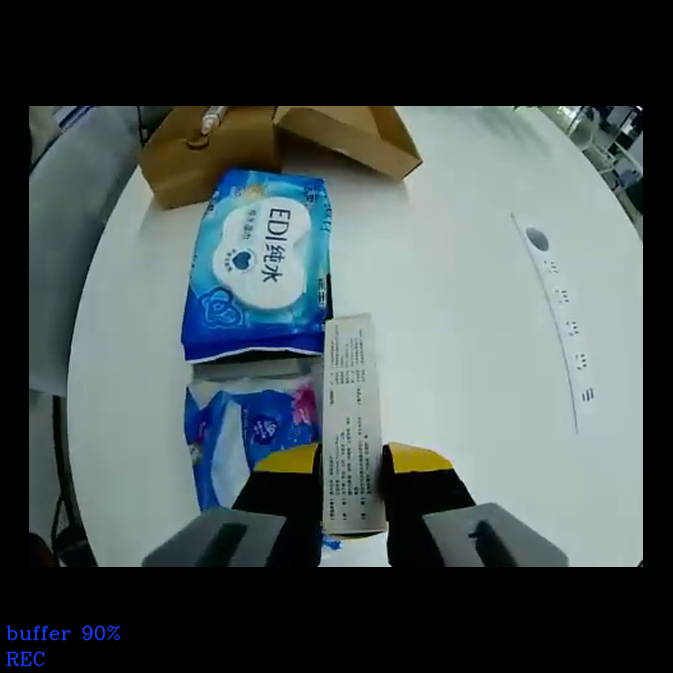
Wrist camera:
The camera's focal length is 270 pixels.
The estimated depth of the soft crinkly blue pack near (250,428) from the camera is 5.3 inches.
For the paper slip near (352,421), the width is 1.0 inches.
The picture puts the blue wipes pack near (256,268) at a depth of 7.3 inches.
